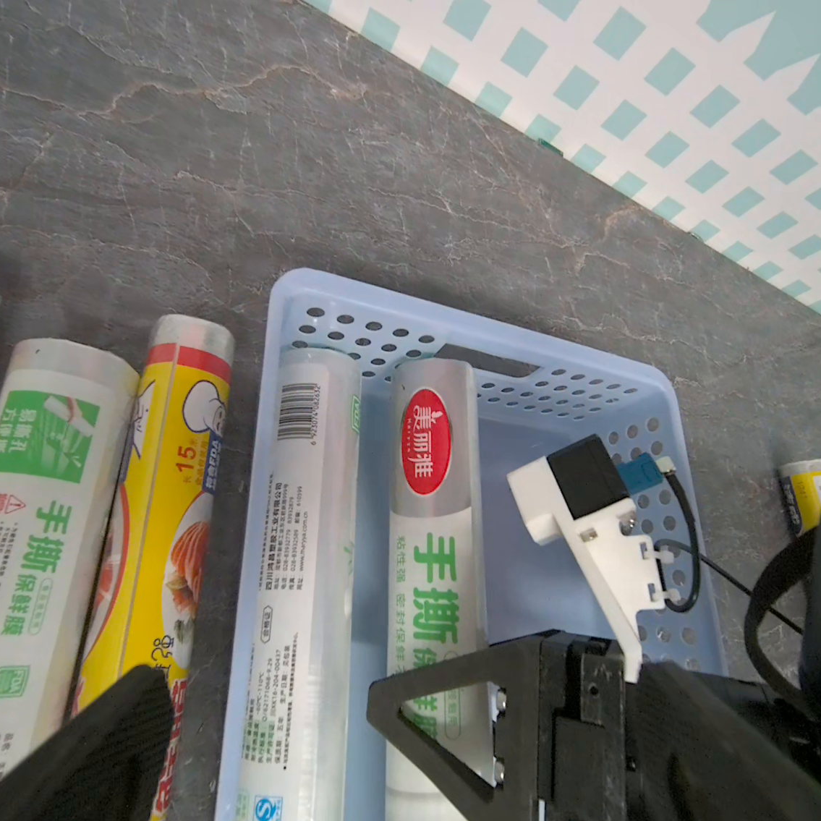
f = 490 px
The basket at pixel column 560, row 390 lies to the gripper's right.
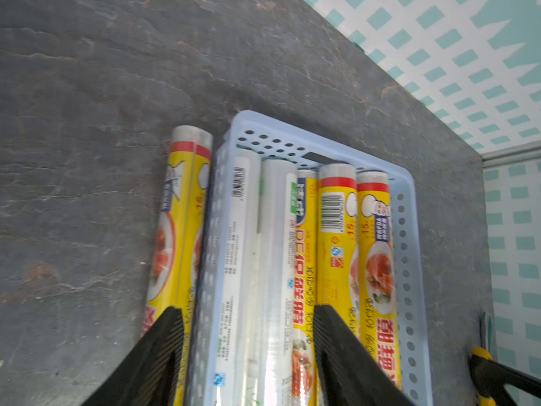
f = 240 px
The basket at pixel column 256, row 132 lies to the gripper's right.
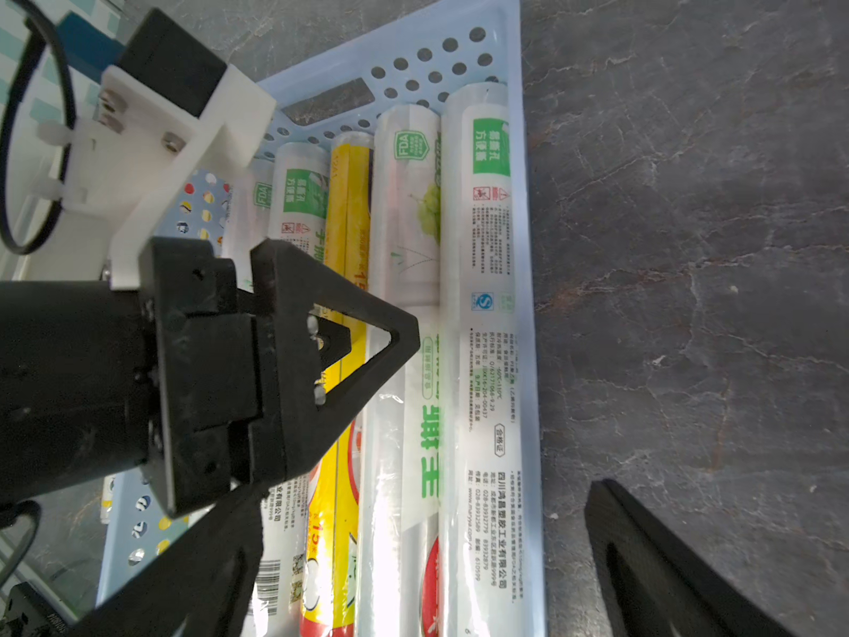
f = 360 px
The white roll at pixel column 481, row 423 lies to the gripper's right.
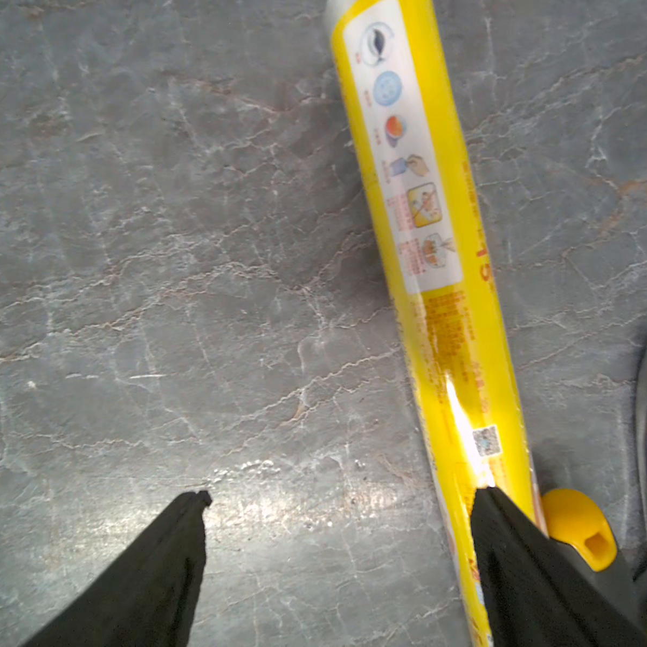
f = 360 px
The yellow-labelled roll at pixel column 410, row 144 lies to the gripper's right.
